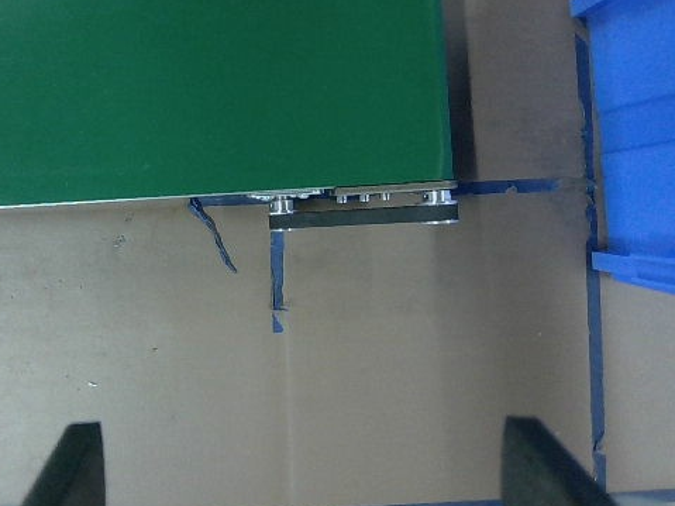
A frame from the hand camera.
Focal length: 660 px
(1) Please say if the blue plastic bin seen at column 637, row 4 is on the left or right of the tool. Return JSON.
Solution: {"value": "right"}
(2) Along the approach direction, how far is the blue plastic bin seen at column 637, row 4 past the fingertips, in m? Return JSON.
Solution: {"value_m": 0.283}
